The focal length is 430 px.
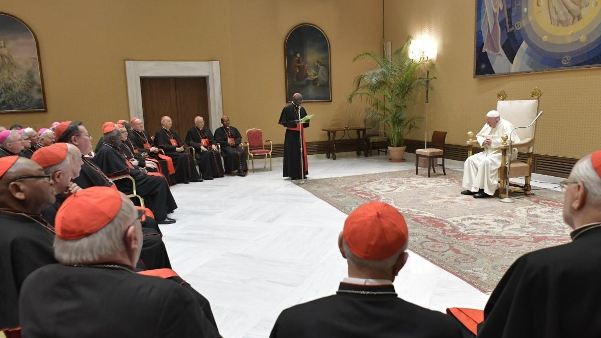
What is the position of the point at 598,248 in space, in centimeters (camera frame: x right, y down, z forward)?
(96, 26, 134)

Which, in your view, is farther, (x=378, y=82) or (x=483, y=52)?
(x=378, y=82)

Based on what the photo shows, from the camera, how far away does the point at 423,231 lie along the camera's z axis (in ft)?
16.4

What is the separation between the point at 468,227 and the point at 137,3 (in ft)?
28.7

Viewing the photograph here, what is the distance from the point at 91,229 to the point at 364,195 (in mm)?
5916

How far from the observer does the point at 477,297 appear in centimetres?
335

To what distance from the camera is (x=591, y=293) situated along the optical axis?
1296mm

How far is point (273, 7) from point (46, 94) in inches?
223

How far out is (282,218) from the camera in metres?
5.87

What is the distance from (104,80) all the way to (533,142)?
29.3 ft

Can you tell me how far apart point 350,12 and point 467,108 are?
4.53m

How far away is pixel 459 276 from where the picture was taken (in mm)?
3735

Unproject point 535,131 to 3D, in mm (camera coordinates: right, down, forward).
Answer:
(3947, -630, 7027)

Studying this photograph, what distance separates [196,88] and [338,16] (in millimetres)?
4320

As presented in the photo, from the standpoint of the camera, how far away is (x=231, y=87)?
427 inches

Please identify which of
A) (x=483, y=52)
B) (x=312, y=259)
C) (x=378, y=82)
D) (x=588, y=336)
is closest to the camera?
(x=588, y=336)

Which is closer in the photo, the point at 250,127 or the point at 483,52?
the point at 483,52

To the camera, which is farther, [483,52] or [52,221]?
[483,52]

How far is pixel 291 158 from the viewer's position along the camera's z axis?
8.82 metres

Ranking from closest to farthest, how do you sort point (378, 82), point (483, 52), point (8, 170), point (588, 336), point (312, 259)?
point (588, 336) < point (8, 170) < point (312, 259) < point (483, 52) < point (378, 82)

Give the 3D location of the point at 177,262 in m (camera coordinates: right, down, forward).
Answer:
(-1.23, 0.94, 4.33)

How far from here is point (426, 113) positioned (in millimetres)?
10661

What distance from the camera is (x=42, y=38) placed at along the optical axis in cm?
934
